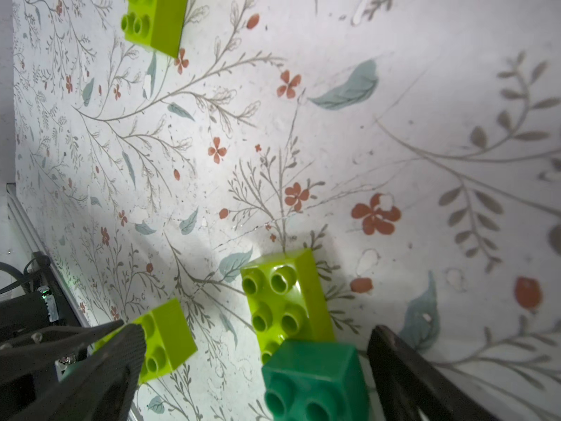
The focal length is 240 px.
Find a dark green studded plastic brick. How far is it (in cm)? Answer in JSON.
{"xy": [317, 379], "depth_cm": 7.7}
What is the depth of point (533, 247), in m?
0.072
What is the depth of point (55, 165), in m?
0.313
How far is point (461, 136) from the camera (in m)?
0.079
